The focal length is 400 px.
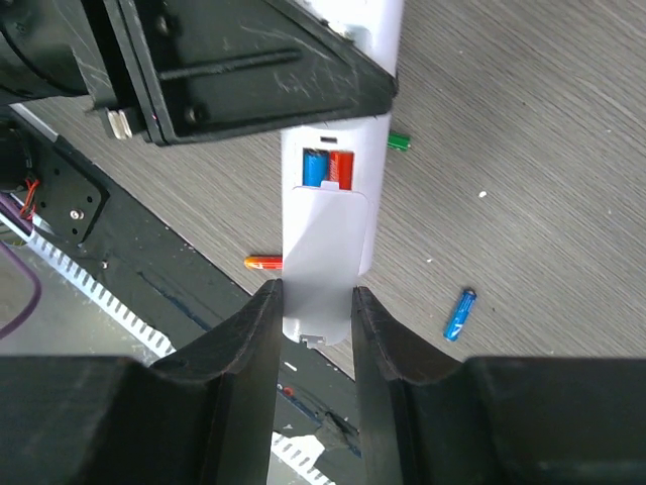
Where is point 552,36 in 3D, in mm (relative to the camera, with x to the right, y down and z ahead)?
(141, -126, 241)

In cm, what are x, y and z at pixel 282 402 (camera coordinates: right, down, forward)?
(-4.0, 15.3, 37.5)

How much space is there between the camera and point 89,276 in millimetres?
393

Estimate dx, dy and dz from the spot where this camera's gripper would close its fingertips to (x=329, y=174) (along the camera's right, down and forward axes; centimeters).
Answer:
(0.5, -4.6, 1.3)

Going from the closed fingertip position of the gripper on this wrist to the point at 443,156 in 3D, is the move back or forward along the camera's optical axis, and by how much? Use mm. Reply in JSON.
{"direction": "forward", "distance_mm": 128}

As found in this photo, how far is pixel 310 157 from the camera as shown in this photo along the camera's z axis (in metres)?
0.160

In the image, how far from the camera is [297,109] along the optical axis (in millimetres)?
142

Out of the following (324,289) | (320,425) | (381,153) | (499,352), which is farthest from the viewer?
(320,425)

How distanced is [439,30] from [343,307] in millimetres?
207

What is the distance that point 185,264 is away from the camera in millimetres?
360

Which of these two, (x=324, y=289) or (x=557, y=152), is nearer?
(x=324, y=289)

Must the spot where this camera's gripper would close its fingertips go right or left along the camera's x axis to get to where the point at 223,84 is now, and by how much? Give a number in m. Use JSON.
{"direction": "left", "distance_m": 0.033}

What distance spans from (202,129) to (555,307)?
27.3cm

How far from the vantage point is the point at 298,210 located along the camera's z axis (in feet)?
0.421

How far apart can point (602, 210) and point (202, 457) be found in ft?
0.963

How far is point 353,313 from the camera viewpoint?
127 millimetres

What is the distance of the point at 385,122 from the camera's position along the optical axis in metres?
0.155

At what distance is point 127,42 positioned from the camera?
124mm

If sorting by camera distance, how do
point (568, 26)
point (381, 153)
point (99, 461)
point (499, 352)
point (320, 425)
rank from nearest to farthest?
1. point (99, 461)
2. point (381, 153)
3. point (568, 26)
4. point (499, 352)
5. point (320, 425)

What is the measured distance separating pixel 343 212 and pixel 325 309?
39 millimetres

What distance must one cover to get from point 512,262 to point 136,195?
31.7cm

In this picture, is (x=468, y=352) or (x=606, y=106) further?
(x=468, y=352)

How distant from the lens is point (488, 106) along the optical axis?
0.261 metres

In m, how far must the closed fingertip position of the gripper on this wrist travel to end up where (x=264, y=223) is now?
0.188

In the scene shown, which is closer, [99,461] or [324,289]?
[99,461]

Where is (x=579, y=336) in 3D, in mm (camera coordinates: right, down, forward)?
(189, 70, 289)

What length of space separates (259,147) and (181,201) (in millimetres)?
90
